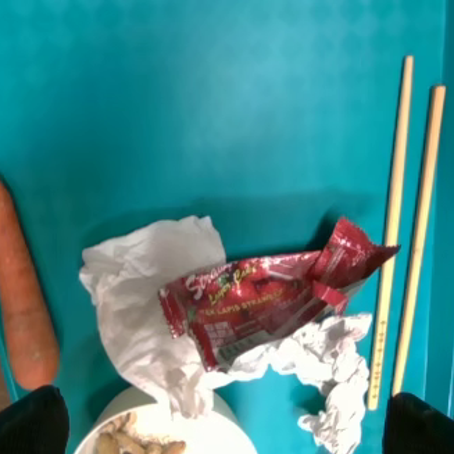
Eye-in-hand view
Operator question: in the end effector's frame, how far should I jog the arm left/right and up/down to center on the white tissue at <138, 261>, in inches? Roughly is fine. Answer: The gripper should go 2 inches to the left and 2 inches down.
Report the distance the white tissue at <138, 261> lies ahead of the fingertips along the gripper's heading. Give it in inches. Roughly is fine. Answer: Looks like 6 inches.
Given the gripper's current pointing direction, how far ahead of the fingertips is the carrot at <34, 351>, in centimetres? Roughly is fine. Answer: About 14 centimetres, forward only.
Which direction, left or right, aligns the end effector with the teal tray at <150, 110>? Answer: Left.
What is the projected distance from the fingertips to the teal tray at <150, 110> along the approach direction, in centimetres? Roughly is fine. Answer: 19 centimetres forward.
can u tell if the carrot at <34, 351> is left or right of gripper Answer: Left, that's it.
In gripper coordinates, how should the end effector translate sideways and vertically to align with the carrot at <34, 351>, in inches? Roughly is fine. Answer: To line the gripper up with the carrot at <34, 351> in its own frame, it should move 4 inches to the left and 4 inches down.
